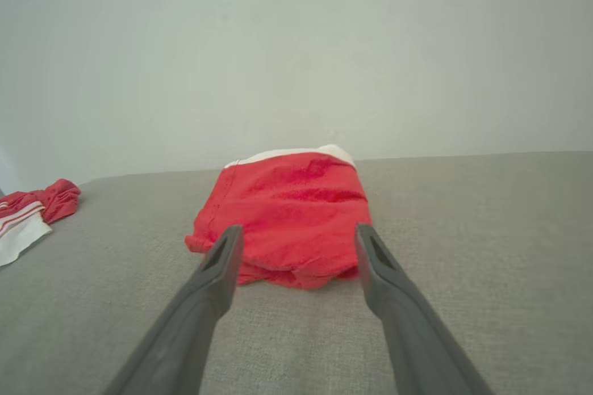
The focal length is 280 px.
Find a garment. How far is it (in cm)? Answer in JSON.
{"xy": [287, 193], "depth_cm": 26.1}
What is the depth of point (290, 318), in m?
0.208
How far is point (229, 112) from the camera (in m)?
0.620
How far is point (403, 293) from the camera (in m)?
0.079
